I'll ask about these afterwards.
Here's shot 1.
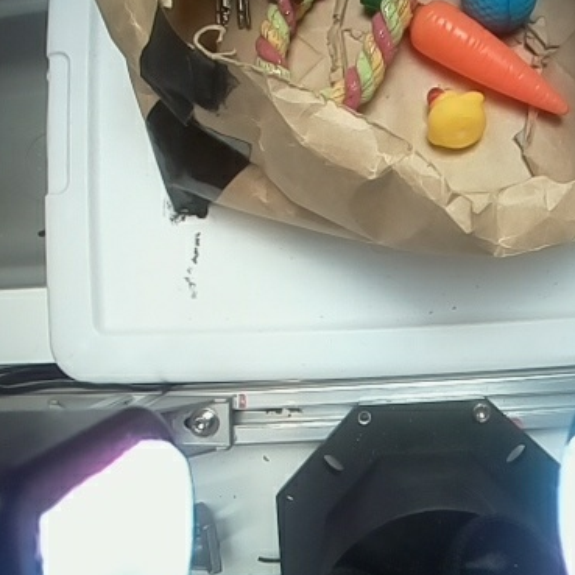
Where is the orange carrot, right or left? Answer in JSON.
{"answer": "right"}

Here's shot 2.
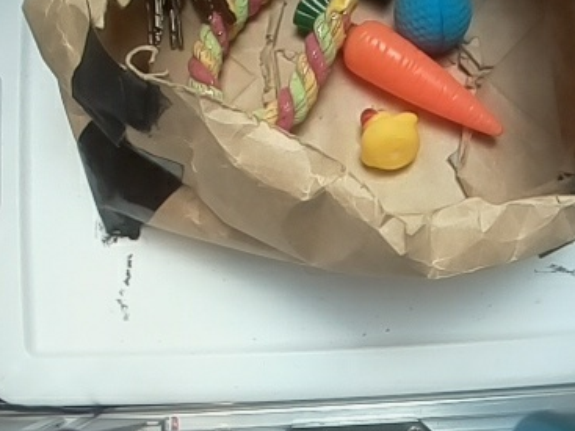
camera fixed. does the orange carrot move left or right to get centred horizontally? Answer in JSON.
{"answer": "left"}

